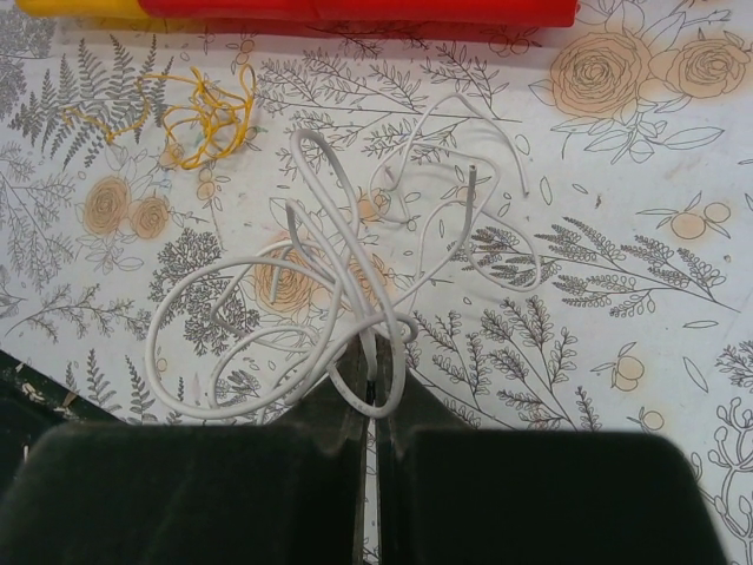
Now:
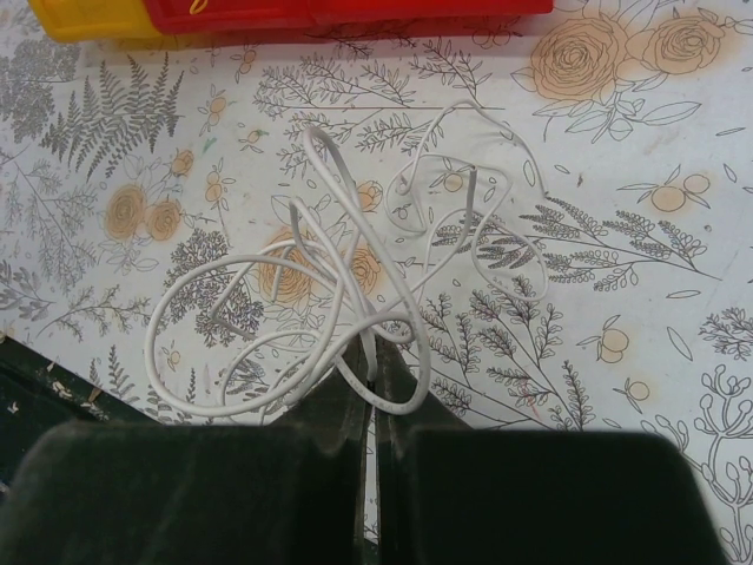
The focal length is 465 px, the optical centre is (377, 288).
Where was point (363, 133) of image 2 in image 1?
[370, 137]
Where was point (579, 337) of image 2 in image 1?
[593, 363]
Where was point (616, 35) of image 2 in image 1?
[640, 53]
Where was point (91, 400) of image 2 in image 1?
[65, 405]
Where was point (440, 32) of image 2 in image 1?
[454, 36]
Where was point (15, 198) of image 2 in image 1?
out of view
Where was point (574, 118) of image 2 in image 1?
[594, 136]
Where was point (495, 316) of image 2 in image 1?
[507, 338]
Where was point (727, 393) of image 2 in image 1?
[742, 426]
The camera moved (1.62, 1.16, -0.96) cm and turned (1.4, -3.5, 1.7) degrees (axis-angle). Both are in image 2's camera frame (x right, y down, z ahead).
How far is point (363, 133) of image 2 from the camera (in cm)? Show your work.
Match in image 1: (370, 137)
Lens distortion: small
With the camera's turn undone = (370, 137) rotated by (-1.4, 3.5, -1.7) degrees = (394, 149)
Parallax in x = 394 − 363 = 31 px
Pixels from centre = 394 − 377 = 17 px
Depth = (focal length × move right − pixels from centre × move ahead) ÷ parallax = (465 × 1.62 − 17 × (-0.96)) ÷ 31 = (753.3 − (-16.32)) ÷ 31 = 769.62 ÷ 31 = 24.8 cm
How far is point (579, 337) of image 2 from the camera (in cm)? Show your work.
Match in image 1: (593, 363)
Lens distortion: small
With the camera's turn undone = (593, 363) rotated by (-1.4, 3.5, -1.7) degrees = (632, 370)
Parallax in x = 632 − 579 = 53 px
Pixels from centre = 632 − 377 = 255 px
Depth = (focal length × move right − pixels from centre × move ahead) ÷ parallax = (465 × 1.62 − 255 × (-0.96)) ÷ 53 = (753.3 − (-244.8)) ÷ 53 = 998.1 ÷ 53 = 18.8 cm
